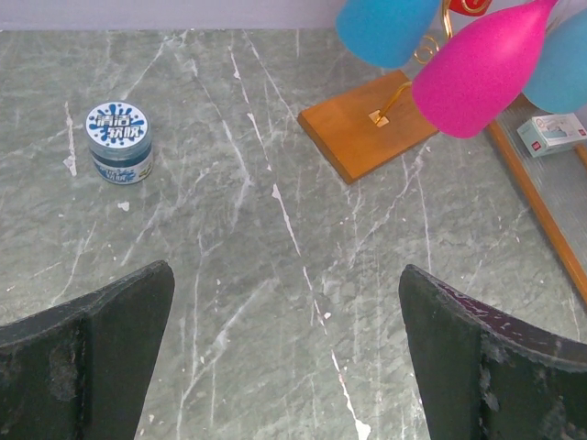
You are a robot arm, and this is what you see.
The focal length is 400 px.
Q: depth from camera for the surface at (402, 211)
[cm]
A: 54.2 centimeters.
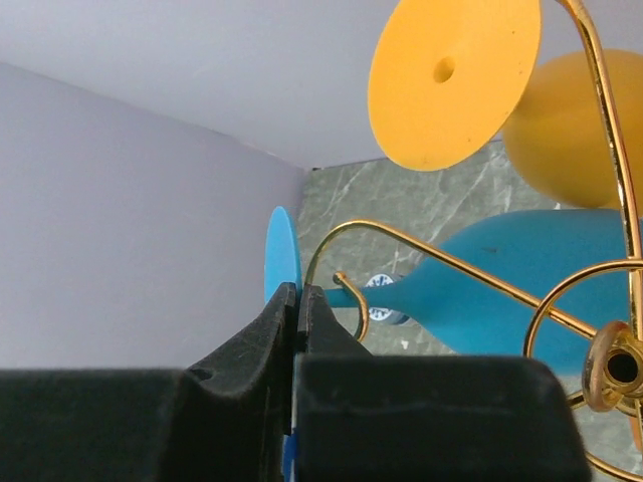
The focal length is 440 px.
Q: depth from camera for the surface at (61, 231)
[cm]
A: 65.1 centimeters.
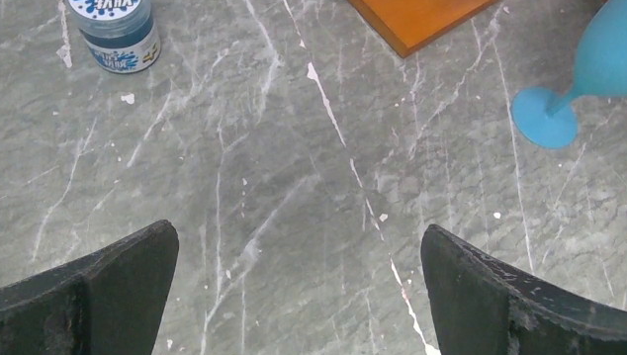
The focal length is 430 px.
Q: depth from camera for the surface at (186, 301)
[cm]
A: 33.6 centimeters.
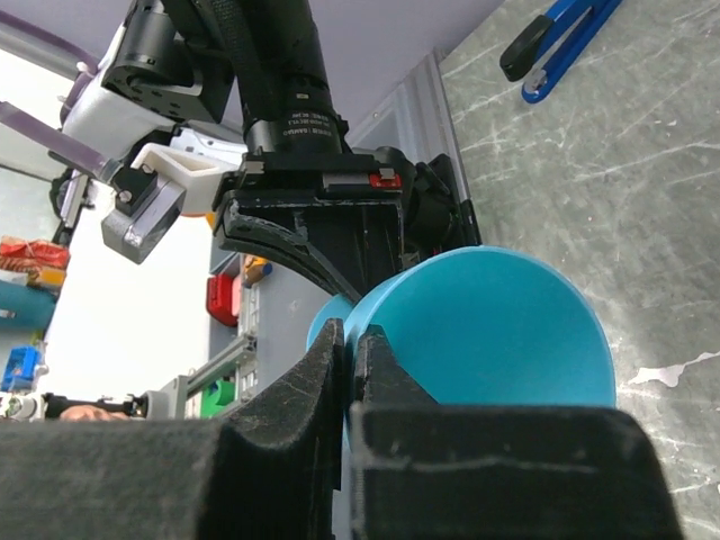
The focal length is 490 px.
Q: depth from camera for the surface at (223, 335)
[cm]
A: 272.5 centimeters.
